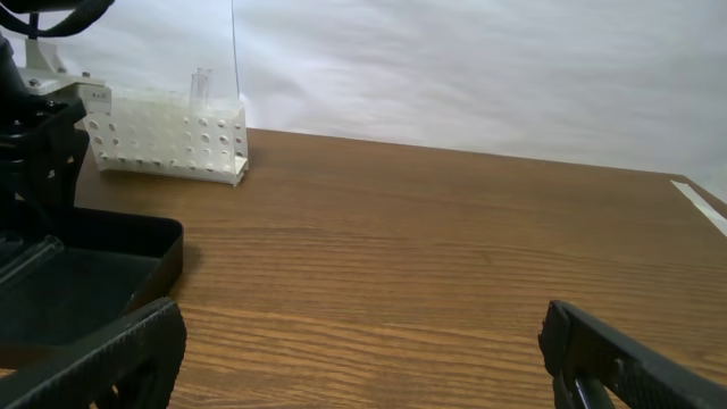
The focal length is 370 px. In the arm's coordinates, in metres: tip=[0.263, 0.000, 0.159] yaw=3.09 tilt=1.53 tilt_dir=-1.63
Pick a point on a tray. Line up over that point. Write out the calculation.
Tray: at (78, 273)
Going straight down, the gripper lands: below the picture
Gap right in the picture ≈ -0.235 m
Gap up in the picture ≈ 0.174 m
Picture right, in the arm's axes = (cos(yaw), sin(yaw)) = (cos(3.09), sin(3.09)) = (-0.999, 0.052)
Picture up, in the arm's axes = (-sin(yaw), cos(yaw)) = (-0.052, -0.999)
Move = gap right * picture right + gap up * picture up = -0.235 * (-0.999, 0.052) + 0.174 * (-0.052, -0.999) = (0.226, -0.186) m
Target = tip + move = (0.263, 0.000) + (0.226, -0.186) = (0.489, -0.186) m
Length of the move = sqrt(0.226^2 + (-0.186)^2) = 0.293 m
Lined up before moving (within 0.02 m)? 0.293 >= 0.02, so no
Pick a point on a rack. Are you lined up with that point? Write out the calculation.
Rack: at (170, 143)
Going straight down, the gripper lands: below the picture
Gap right in the picture ≈ -0.230 m
Gap up in the picture ≈ 0.355 m
Picture right, in the arm's axes = (cos(yaw), sin(yaw)) = (cos(3.09), sin(3.09)) = (-0.999, 0.052)
Picture up, in the arm's axes = (-sin(yaw), cos(yaw)) = (-0.052, -0.999)
Move = gap right * picture right + gap up * picture up = -0.230 * (-0.999, 0.052) + 0.355 * (-0.052, -0.999) = (0.211, -0.367) m
Target = tip + move = (0.263, 0.000) + (0.211, -0.367) = (0.474, -0.367) m
Length of the move = sqrt(0.211^2 + (-0.367)^2) = 0.423 m
Lined up (within 0.02 m)? 0.423 >= 0.02, so no
